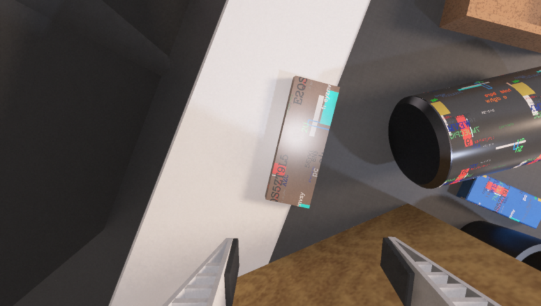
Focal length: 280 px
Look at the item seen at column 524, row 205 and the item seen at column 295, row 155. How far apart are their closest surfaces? roughly 127 mm
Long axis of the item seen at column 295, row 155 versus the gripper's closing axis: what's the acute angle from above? roughly 76°
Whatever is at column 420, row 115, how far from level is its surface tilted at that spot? roughly 90°
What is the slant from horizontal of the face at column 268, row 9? roughly 0°
